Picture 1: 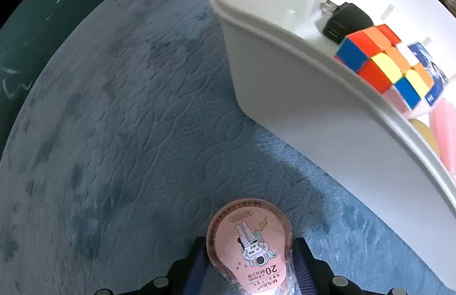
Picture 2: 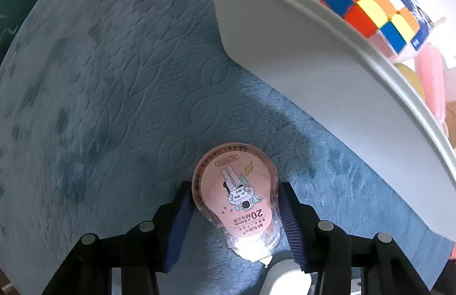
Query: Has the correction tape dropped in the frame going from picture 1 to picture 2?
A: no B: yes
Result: A
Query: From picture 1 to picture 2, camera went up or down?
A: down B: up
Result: A
